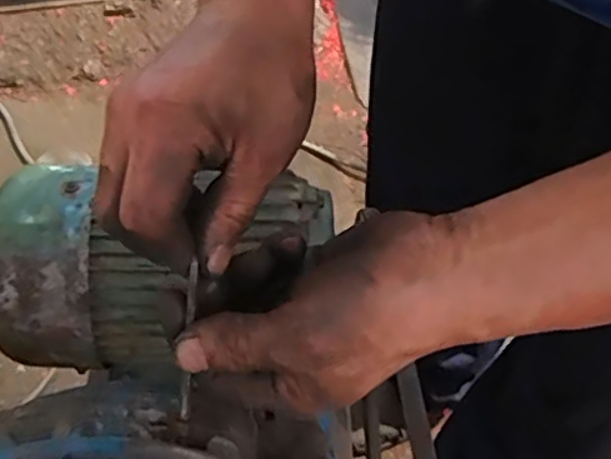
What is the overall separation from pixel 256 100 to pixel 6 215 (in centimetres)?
34.3

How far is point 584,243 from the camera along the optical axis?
0.284m

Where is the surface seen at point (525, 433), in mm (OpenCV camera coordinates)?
(249, 230, 828)

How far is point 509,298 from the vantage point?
285 mm

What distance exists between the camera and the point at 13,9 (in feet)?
5.686

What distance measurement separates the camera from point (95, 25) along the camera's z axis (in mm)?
1760

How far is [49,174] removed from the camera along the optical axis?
576 mm

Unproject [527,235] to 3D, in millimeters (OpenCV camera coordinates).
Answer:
(90, 2, 292)

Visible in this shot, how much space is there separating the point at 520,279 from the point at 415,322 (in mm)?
45

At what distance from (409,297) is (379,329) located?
0.017 meters

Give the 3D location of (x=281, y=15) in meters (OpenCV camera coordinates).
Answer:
(-0.010, -0.091, 0.296)

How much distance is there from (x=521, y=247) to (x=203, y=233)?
130mm

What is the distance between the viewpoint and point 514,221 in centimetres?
29.8

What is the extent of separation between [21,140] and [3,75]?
223 mm

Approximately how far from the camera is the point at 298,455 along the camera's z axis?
12.96 inches

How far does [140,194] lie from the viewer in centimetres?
27.2

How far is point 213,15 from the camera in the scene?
1.003 ft

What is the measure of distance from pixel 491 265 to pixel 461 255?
0.042 feet
